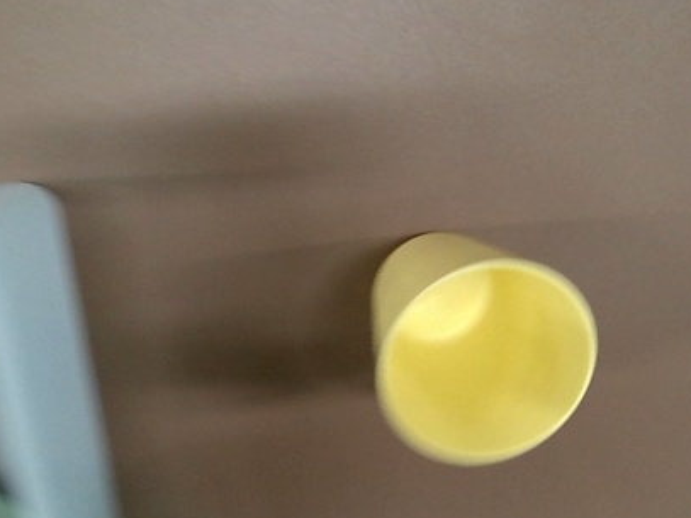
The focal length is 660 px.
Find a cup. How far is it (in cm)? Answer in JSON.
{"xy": [484, 333], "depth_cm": 30.0}
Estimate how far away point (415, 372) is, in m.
0.293
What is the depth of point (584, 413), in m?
0.337
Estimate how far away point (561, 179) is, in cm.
29.1
